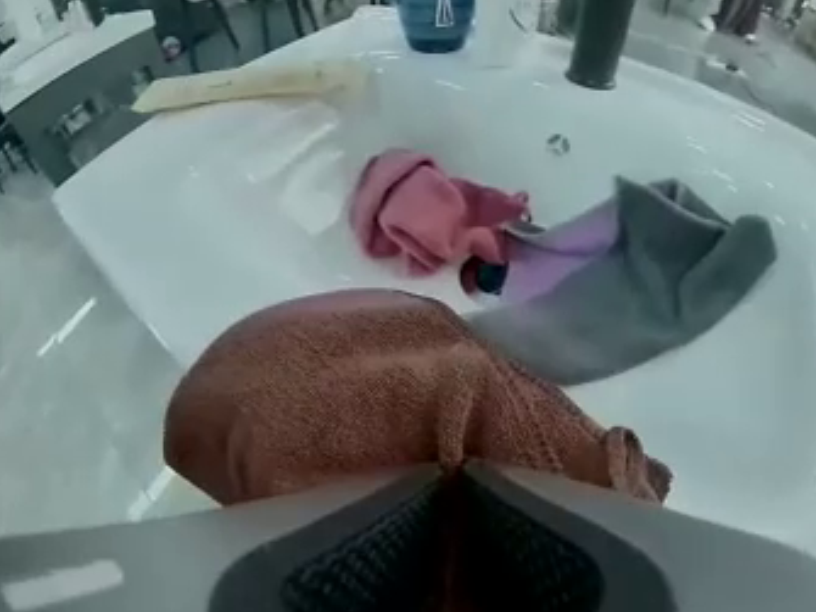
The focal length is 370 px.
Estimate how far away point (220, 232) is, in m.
0.200
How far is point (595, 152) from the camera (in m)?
0.272
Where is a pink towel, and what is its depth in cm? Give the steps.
Pixel: (417, 215)
Edges: (356, 190), (502, 247)
Span in the image = sqrt((502 - 356)^2 + (247 - 190)^2) = 157 px
Physical span ≈ 12.1 cm
Distance from the camera = focal length * physical span / span in the image = 370 * 12.1 / 157 = 28.5 cm
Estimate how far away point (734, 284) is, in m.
0.217
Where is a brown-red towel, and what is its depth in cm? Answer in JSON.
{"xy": [417, 405], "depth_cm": 10.1}
